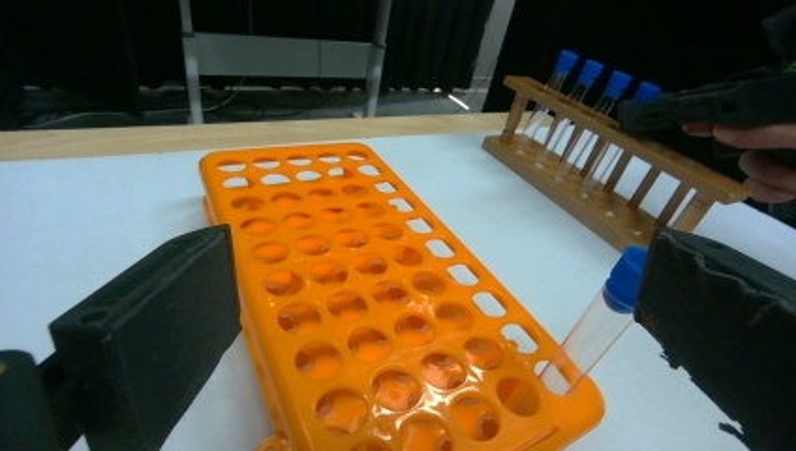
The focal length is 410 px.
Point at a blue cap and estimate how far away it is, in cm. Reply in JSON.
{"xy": [622, 284], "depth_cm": 13.4}
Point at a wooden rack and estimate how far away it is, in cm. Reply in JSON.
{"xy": [612, 215], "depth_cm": 38.3}
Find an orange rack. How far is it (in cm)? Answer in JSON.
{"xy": [402, 352], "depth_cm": 17.0}
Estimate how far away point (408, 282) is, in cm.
20.3
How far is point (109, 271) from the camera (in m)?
0.236
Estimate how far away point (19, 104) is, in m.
1.512
